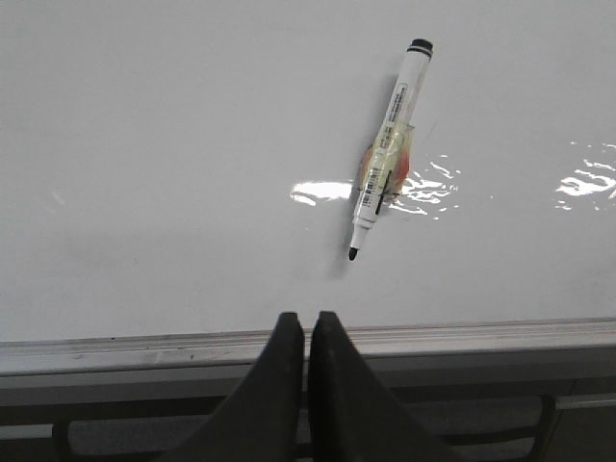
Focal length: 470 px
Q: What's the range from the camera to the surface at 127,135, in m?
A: Around 0.291 metres.
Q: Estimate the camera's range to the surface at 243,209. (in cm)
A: Around 29.8 centimetres.
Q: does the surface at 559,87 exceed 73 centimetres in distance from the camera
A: No.
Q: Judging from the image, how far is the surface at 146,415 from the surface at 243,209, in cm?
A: Around 19.4 centimetres.
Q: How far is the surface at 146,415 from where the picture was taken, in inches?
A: Around 14.6 inches.
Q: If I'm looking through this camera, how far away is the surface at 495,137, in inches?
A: Around 12.3 inches.
